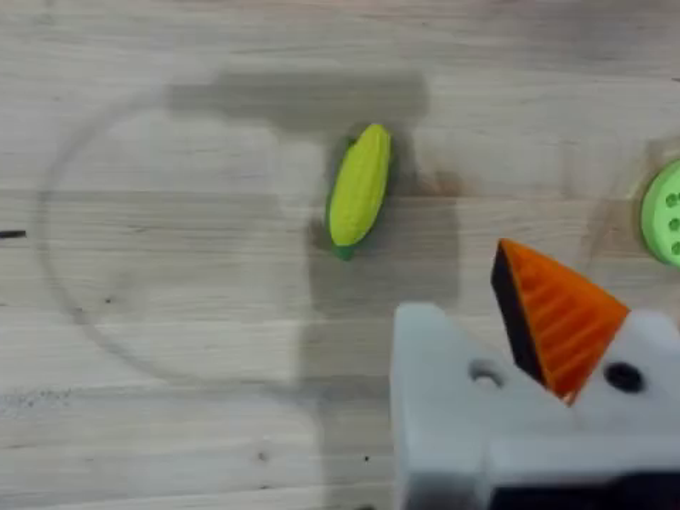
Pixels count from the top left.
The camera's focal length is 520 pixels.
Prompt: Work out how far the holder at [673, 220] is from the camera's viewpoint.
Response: 388 millimeters.

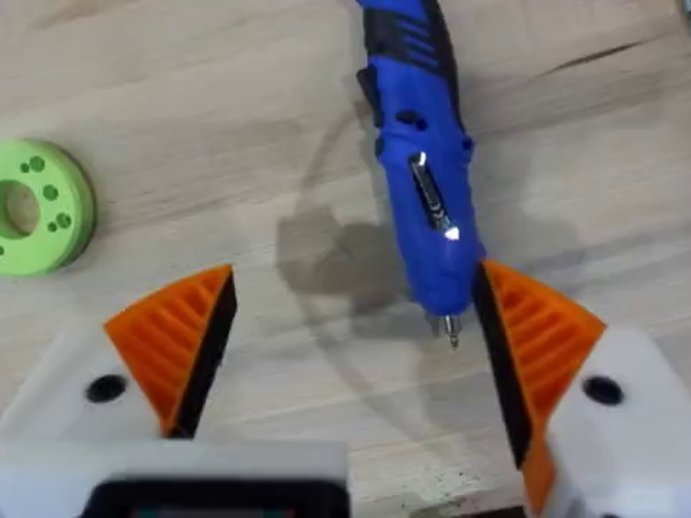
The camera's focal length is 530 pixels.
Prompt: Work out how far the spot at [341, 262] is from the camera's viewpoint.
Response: 348 millimeters.

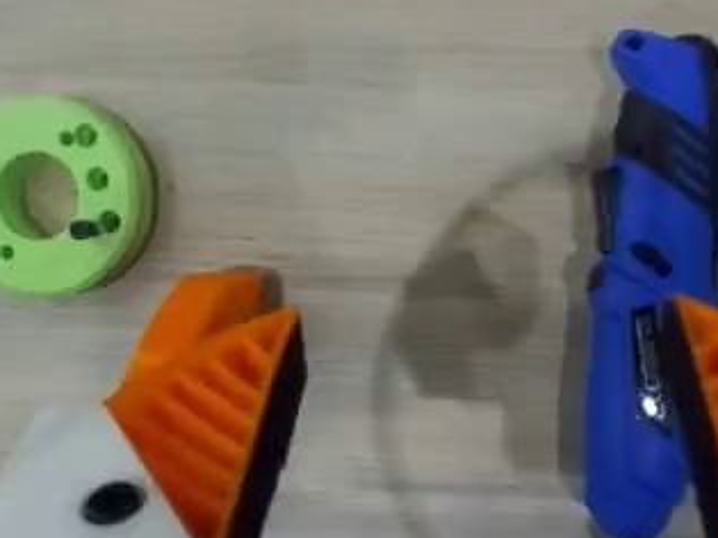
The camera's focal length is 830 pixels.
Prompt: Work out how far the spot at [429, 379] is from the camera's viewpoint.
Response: 374 millimeters.

